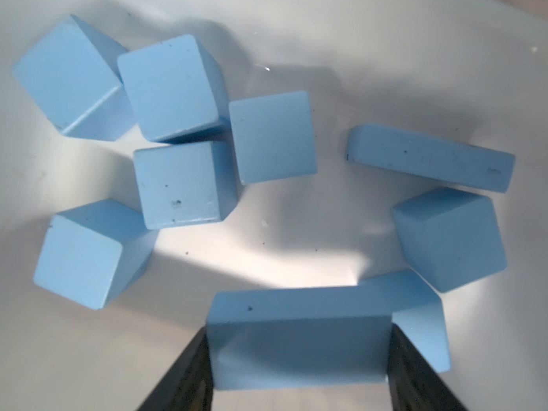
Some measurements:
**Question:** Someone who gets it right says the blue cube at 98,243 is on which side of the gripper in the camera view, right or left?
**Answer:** left

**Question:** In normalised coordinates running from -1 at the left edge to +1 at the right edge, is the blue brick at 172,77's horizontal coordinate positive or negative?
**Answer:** negative

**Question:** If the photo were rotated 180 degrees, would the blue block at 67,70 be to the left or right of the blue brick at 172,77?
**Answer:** right

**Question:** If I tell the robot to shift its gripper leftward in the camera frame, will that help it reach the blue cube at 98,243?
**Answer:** yes

